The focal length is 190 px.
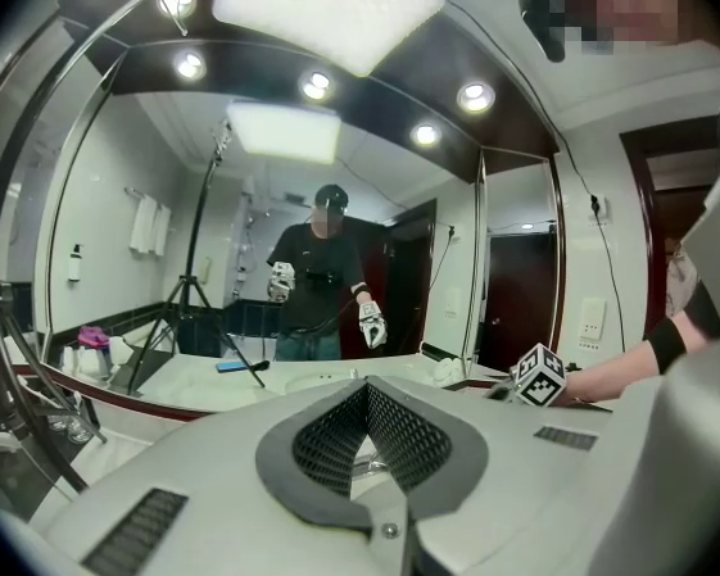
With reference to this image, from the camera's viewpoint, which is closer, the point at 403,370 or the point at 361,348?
the point at 403,370

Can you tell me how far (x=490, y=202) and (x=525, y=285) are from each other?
3.356 feet

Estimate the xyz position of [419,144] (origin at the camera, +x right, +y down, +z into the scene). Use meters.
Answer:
(0.281, -0.688, 0.766)

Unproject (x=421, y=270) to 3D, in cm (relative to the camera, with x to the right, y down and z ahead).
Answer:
(50.0, -14.5, 152.0)

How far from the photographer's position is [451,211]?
1192 mm

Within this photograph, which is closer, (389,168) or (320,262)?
(320,262)

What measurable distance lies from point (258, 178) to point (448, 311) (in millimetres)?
2021

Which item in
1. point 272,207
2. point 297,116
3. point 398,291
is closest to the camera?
point 297,116

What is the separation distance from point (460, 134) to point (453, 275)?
31.45 inches

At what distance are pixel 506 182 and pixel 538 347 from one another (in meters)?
1.083

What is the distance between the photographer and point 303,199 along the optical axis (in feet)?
6.705

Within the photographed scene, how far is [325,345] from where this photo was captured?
115.1 centimetres

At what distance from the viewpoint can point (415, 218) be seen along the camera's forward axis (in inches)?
62.26

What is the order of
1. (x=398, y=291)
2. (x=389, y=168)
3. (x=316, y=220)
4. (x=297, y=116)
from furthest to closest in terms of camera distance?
(x=398, y=291) > (x=389, y=168) > (x=316, y=220) > (x=297, y=116)

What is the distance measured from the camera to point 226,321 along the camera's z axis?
1719 mm

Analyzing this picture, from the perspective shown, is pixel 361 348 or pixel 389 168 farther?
pixel 361 348

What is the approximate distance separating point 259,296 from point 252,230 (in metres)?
0.822

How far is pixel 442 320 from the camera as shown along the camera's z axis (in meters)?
1.216

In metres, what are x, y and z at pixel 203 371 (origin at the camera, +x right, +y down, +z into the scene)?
(-0.701, 0.381, 0.699)

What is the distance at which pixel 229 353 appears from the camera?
178.4 centimetres

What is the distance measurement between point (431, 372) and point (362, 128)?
51.74 inches

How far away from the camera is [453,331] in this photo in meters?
1.113

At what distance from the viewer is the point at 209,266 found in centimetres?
144.8
